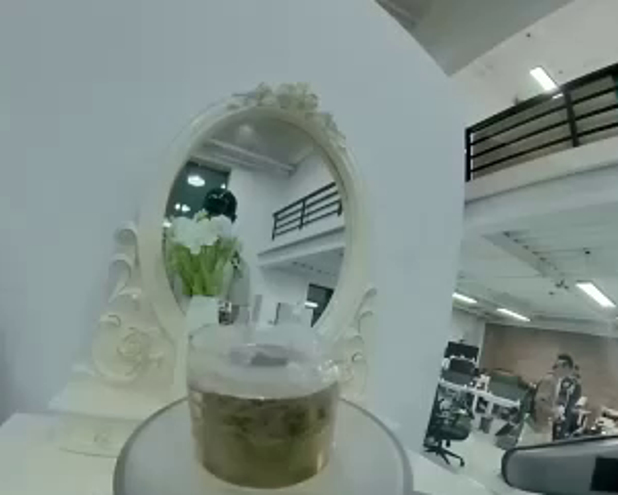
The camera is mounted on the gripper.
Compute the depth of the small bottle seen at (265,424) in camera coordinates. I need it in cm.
5.6 centimetres
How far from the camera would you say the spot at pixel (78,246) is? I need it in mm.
577 millimetres
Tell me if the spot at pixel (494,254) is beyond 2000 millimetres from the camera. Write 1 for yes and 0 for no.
1
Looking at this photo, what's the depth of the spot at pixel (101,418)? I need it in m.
0.361 metres
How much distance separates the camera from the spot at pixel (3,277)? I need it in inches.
19.1 inches
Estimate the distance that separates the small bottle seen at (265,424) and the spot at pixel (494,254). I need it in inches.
170.8 inches
